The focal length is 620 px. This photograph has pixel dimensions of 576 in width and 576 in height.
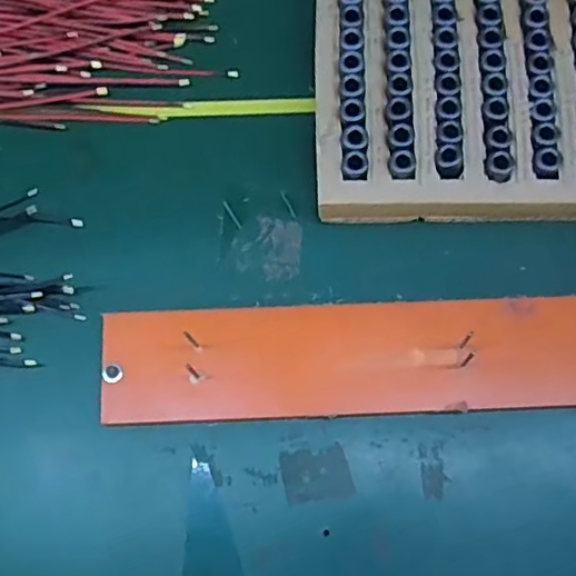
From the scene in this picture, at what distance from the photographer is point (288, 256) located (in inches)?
16.77

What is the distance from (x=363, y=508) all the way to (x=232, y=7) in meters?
0.368

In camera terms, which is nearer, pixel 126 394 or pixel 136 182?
pixel 126 394

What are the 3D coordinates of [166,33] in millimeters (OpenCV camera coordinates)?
(-85, -176, 485)

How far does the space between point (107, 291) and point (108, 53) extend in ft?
0.574

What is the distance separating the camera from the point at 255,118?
1.512 ft

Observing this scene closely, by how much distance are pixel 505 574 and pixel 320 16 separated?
1.275 feet

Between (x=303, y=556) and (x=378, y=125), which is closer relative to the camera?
(x=303, y=556)

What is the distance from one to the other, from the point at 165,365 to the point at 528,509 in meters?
0.246

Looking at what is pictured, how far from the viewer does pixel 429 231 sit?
42.7cm

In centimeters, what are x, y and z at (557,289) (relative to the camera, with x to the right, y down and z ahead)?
(18.3, 0.3, 41.3)

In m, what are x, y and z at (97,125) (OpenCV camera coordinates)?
(-0.130, -0.108, 0.463)

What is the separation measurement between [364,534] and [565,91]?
31.6cm

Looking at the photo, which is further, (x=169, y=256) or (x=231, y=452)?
(x=169, y=256)

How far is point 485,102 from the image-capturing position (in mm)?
421

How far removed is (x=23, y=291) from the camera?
1.381 ft

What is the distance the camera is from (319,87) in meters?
0.442

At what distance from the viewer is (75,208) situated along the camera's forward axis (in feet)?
1.452

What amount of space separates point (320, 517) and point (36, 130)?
1.071 ft

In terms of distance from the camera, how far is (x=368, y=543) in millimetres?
362

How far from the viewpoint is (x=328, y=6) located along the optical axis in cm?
46.1
